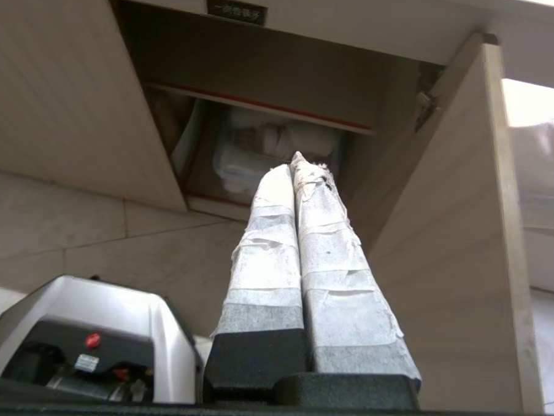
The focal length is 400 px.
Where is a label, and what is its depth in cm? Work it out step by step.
Location: (235, 9)
Opposite edges: (205, 4), (265, 17)
Size in pixels = sqrt((265 - 205)^2 + (17 - 4)^2) = 61 px
Actual size ≈ 6.8 cm
Distance = focal length * actual size / size in pixels = 400 * 6.8 / 61 = 44.6 cm
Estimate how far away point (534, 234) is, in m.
0.82
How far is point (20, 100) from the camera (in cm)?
71.5
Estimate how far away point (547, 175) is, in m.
0.71
